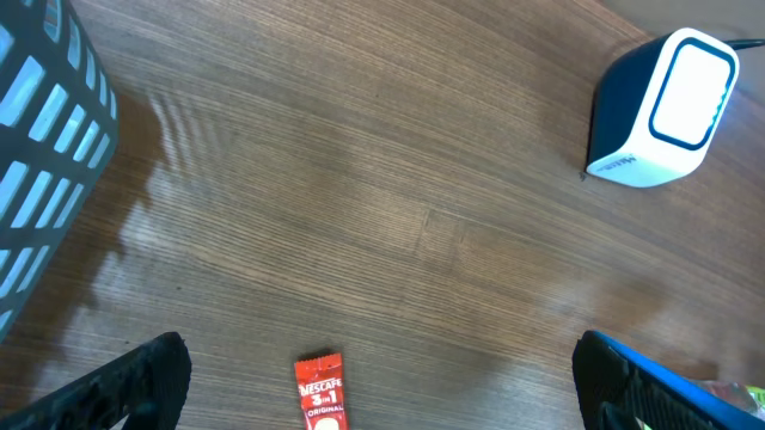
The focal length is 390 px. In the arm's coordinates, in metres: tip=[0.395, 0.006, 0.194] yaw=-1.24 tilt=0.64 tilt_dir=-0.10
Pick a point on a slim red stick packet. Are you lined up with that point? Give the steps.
Slim red stick packet: at (317, 372)
Spot straight below the gripper: (299, 291)
Error right in the picture ≈ 0.015 m
Error up in the picture ≈ -0.059 m
Picture right, in the arm's axes = (cos(yaw), sin(yaw)) = (cos(-1.24), sin(-1.24)) = (0.325, -0.946)
Picture up, in the arm's axes = (-sin(yaw), cos(yaw)) = (0.946, 0.325)
Move = error right × picture right + error up × picture up = 0.015 × (0.325, -0.946) + (-0.059) × (0.946, 0.325) = (-0.051, -0.033) m
Goal = tip + move = (0.395, 0.006) + (-0.051, -0.033) = (0.344, -0.027) m
Distance to move = √((-0.051)² + (-0.033)²) = 0.061 m
Lined up (within 0.02 m)? 0.061 ≥ 0.02, so no
